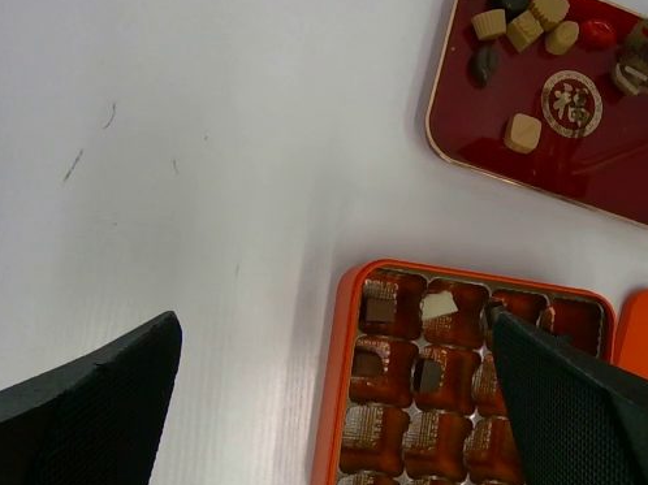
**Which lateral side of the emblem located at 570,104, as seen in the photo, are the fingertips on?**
left

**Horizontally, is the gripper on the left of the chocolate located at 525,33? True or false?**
True.

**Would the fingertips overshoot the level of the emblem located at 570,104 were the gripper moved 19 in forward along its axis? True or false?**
True.

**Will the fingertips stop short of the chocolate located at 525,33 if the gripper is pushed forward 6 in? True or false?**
True.

